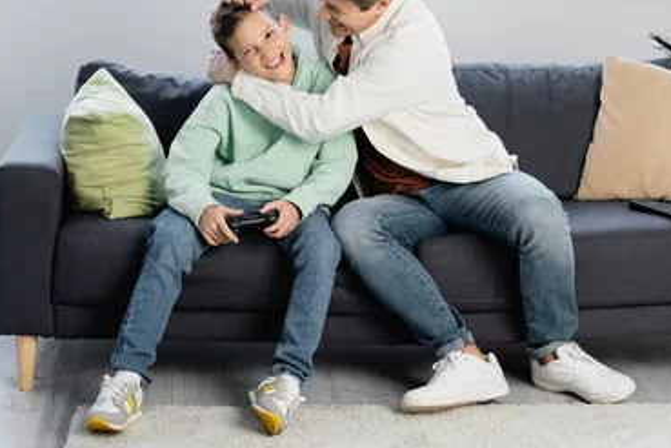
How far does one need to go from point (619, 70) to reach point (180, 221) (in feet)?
4.11

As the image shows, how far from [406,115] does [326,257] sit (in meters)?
0.41

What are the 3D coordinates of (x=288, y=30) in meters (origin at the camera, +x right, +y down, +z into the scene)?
(-0.11, -0.44, 3.72)

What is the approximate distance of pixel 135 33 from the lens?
16.1 ft

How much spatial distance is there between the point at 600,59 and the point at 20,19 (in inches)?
69.9

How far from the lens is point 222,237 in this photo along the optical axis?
3.54 metres

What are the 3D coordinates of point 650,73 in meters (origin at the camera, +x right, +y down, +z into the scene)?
(0.79, -0.38, 4.08)

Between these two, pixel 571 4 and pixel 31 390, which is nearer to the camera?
pixel 31 390

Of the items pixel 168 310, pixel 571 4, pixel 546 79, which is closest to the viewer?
pixel 168 310

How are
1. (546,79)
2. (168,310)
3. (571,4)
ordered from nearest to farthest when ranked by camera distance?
(168,310) → (546,79) → (571,4)

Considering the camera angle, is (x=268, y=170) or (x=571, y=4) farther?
(x=571, y=4)

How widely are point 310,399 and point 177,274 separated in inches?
16.9

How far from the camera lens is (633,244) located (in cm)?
366

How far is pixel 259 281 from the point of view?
3.58m

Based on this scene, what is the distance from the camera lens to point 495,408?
11.7 ft

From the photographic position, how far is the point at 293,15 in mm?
3975

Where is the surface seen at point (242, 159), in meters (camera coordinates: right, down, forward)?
(-0.21, -0.15, 3.73)

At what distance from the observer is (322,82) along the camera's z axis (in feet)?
12.3

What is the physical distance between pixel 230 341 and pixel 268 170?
1.30ft

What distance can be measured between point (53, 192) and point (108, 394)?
0.50 metres

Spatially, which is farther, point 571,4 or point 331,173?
point 571,4

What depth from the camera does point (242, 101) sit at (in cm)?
371

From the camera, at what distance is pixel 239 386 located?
12.2 ft
